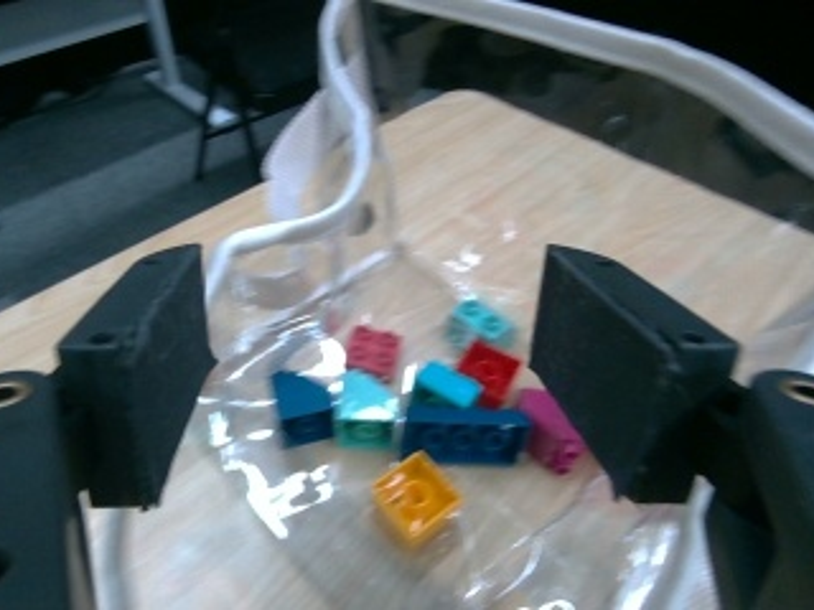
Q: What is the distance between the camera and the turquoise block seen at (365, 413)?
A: Looking through the camera, the turquoise block seen at (365, 413) is about 28.4 centimetres away.
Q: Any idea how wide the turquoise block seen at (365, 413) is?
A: The turquoise block seen at (365, 413) is approximately 3.1 centimetres in width.
